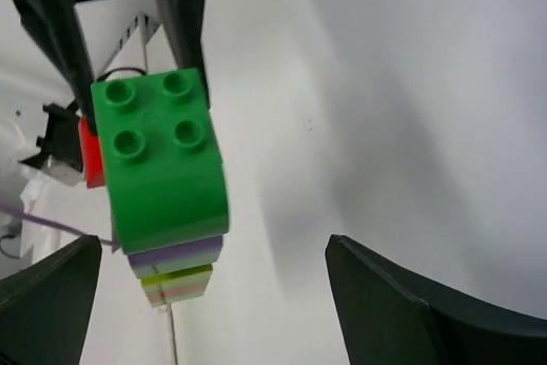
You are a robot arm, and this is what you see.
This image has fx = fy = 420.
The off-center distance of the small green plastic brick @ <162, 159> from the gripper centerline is 0.013 m left.
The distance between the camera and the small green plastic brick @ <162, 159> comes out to 0.113 m.
